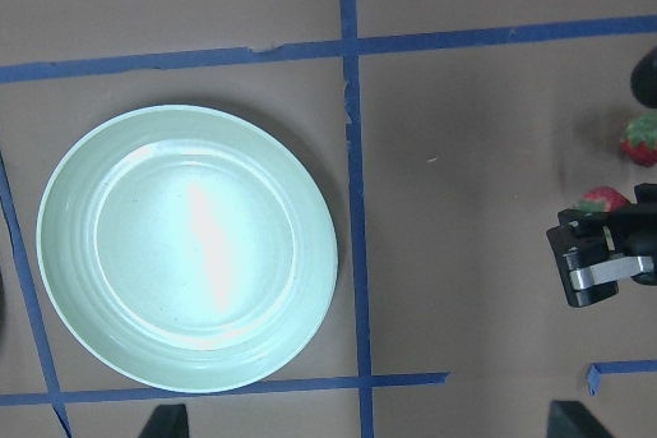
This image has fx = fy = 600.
**If one were laid flat on top of the other, which could completely hide the other from above, the plate at pixel <188, 241> or the strawberry at pixel <649, 142>?**
the plate

**With only a small cloth at hand, which would be easier to cover completely, the strawberry at pixel <649, 142> or the plate at pixel <188, 241>?**
the strawberry

